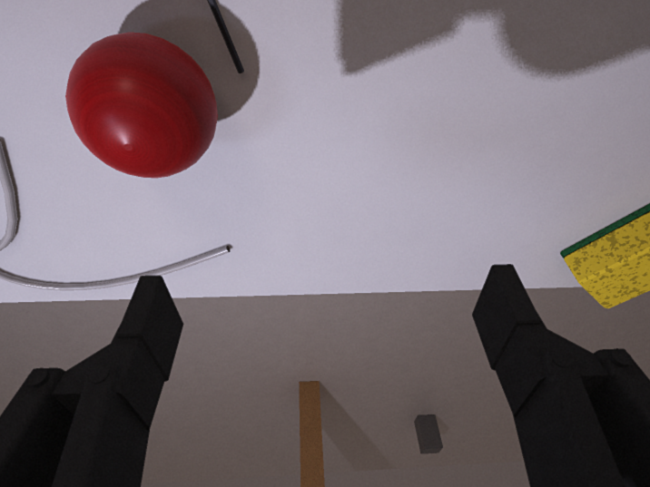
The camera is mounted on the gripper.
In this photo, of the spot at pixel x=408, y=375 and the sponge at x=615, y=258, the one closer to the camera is the sponge at x=615, y=258.
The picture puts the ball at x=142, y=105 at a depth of 16.5 cm.
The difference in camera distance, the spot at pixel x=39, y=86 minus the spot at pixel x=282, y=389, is -236.5 cm.
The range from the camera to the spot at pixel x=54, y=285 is 33.3 cm.
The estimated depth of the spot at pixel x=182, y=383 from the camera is 242.9 cm.
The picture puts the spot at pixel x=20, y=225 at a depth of 28.8 cm.
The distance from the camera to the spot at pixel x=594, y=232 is 33.2 cm.
